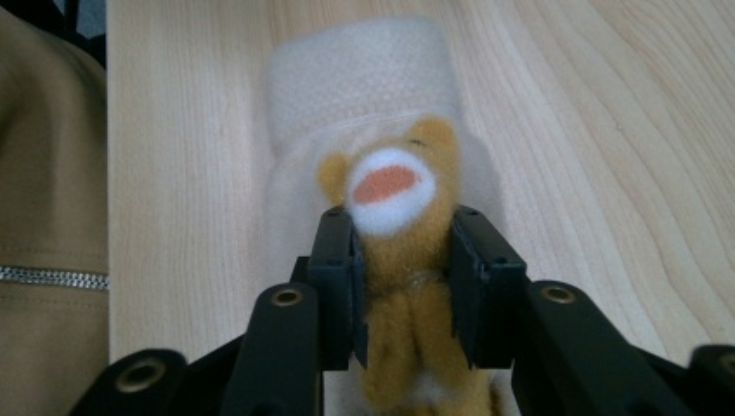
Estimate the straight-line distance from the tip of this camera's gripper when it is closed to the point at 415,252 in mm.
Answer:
34

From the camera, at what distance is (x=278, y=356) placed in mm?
53

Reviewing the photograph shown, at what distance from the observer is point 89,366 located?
0.530 ft

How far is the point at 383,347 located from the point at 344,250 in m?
0.027

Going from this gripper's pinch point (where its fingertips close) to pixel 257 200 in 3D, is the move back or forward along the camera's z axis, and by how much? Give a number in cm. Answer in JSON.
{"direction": "forward", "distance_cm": 5.2}

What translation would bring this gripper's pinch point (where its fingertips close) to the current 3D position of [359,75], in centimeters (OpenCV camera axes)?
(-1.1, -4.8, 0.6)

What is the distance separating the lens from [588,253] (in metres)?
0.157

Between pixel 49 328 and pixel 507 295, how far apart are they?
18.8 cm

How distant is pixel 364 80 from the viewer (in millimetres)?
118

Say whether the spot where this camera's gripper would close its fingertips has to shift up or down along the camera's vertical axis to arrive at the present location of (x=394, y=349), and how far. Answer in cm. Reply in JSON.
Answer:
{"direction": "down", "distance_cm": 2.5}

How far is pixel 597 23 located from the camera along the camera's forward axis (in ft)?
0.621

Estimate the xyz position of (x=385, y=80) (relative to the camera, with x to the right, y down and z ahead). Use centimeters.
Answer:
(0.6, -4.0, 11.9)

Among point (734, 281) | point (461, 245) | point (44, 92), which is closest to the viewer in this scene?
point (461, 245)

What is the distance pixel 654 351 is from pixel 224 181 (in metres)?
0.190

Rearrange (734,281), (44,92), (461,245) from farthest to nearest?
1. (44,92)
2. (734,281)
3. (461,245)

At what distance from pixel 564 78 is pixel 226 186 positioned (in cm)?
16.7

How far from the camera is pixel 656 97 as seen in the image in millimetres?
177

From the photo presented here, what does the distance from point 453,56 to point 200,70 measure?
0.125m

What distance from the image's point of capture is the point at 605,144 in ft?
0.560

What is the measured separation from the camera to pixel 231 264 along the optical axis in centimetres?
15.7

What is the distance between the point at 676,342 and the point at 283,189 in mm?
161

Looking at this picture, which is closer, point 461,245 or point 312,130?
point 461,245

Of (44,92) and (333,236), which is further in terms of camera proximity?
(44,92)

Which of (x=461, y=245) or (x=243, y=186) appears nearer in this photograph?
(x=461, y=245)

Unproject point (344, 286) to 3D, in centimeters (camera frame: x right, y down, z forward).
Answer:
(-0.4, 1.4, 6.7)

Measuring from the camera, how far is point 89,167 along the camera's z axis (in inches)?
7.26

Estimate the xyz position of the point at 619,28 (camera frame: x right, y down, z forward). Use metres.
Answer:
(0.128, -0.090, 0.189)
